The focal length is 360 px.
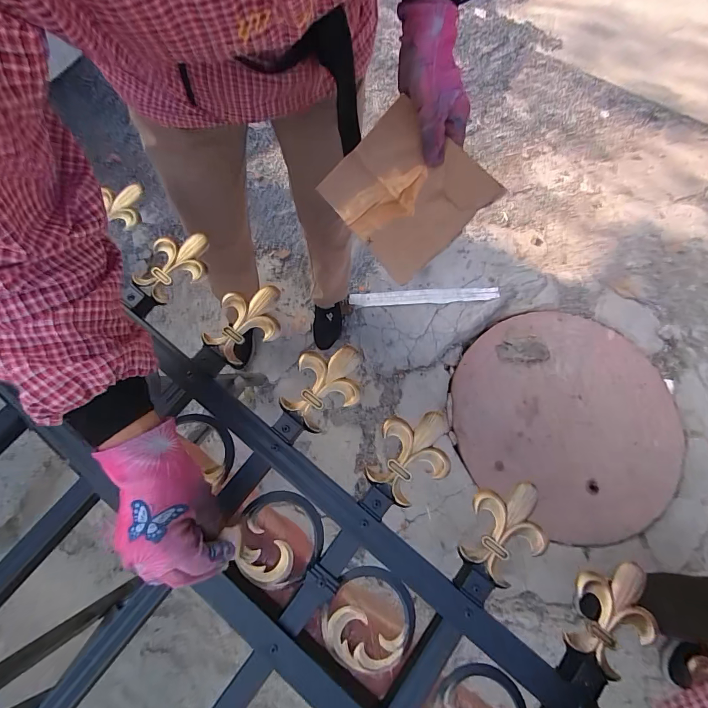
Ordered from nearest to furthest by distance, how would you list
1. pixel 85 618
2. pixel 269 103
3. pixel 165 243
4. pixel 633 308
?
1. pixel 269 103
2. pixel 165 243
3. pixel 85 618
4. pixel 633 308

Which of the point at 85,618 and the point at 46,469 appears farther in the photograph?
the point at 46,469

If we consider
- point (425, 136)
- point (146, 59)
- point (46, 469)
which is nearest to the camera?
point (146, 59)

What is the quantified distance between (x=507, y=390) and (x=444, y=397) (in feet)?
0.599

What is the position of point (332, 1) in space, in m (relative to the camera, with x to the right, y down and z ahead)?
(-0.017, -0.274, 0.281)

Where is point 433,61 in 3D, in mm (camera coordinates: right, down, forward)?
(73, -268, 331)

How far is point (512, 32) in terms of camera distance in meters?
1.470

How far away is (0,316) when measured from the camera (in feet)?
0.836

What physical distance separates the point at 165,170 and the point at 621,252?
54.15 inches

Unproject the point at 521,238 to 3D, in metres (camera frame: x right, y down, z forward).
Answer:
(0.558, -0.385, 1.208)

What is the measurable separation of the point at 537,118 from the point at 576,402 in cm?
105.8

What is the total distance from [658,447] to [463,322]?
2.110 feet

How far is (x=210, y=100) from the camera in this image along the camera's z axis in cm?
41.9

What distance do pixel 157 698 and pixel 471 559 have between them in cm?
98.0

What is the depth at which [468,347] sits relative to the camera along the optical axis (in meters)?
1.113

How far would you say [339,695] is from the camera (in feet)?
1.169

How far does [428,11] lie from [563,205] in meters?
1.175

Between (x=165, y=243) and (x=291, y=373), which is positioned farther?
(x=291, y=373)

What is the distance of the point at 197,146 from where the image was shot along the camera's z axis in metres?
0.539

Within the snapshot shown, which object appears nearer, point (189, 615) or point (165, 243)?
point (165, 243)

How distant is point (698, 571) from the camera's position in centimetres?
96.2

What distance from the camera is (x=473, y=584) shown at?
387mm

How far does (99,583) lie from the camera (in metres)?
0.936
